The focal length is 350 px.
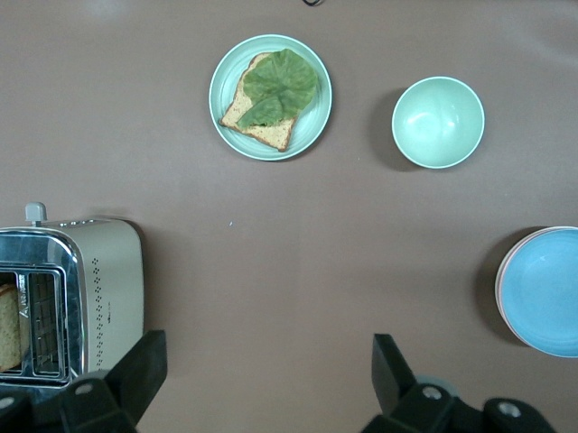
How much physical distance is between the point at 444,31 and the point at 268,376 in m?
0.649

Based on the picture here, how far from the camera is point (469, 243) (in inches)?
22.65

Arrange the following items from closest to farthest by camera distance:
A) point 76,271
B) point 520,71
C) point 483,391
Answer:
1. point 76,271
2. point 520,71
3. point 483,391

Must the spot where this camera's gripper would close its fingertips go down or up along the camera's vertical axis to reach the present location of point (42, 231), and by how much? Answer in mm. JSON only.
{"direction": "up", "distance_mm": 48}

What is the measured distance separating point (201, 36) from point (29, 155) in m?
0.373

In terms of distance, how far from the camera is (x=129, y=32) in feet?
1.927

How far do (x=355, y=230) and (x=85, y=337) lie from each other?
0.424 metres

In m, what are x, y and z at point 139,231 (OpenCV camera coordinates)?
(-0.269, 0.019, 0.615)

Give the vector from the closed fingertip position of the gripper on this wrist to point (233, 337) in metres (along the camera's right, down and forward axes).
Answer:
(-0.093, 0.146, 0.455)

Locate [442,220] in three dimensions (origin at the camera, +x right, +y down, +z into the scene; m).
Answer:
(0.248, 0.000, 0.576)

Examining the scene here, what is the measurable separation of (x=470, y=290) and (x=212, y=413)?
19.84 inches

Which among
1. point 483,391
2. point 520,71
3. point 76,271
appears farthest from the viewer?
point 483,391

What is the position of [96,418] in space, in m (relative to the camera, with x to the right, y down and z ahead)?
(-0.050, 0.051, 0.089)

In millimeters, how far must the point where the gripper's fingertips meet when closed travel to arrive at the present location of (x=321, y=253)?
435

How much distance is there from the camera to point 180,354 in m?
0.629

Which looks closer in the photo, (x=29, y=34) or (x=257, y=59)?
(x=257, y=59)

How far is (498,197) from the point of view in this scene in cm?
56.6

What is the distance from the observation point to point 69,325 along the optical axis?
45.5 cm

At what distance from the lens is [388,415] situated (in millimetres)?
94

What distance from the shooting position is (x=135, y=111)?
59.8 centimetres

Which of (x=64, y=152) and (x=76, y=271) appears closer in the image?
(x=76, y=271)

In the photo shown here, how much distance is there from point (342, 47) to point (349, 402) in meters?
0.605

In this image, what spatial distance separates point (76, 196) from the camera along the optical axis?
24.32 inches

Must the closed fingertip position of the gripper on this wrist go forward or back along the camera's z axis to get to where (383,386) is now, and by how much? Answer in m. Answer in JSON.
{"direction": "back", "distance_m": 0.033}

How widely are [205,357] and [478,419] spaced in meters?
0.597

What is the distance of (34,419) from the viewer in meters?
0.100

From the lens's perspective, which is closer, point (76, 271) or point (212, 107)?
point (76, 271)
